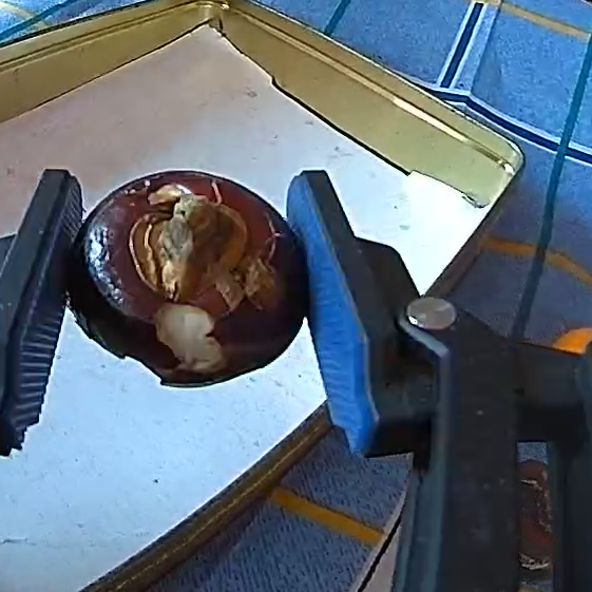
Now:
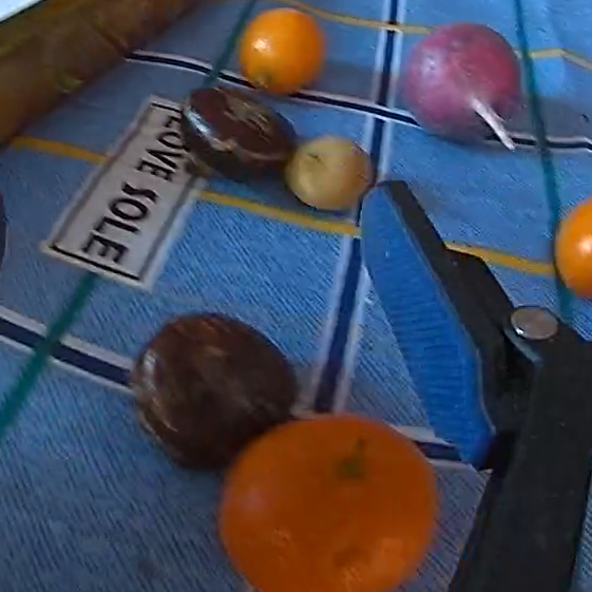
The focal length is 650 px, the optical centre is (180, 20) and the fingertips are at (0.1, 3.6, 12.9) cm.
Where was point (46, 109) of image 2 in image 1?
[311, 446]
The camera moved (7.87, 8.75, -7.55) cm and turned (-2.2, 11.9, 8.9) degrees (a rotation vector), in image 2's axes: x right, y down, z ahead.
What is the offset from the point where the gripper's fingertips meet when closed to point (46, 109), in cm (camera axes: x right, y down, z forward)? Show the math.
Same point in image 1: (311, 446)
Lens distortion: too large to triangulate
Depth by eye: about 25.7 cm
Right of the camera = (x - centre x) * depth / focal length = (46 - 180) * 25.7 / 650 = -5.3 cm
Down from the camera = (y - centre y) * depth / focal length = (109 - 20) * 25.7 / 650 = 3.5 cm
Offset = (right, down, depth) - fingertips = (-5.3, 3.5, 25.7) - (0.1, 3.6, 12.9) = (-5.4, -0.1, 12.8) cm
Would closing now pinch that exact spot? no
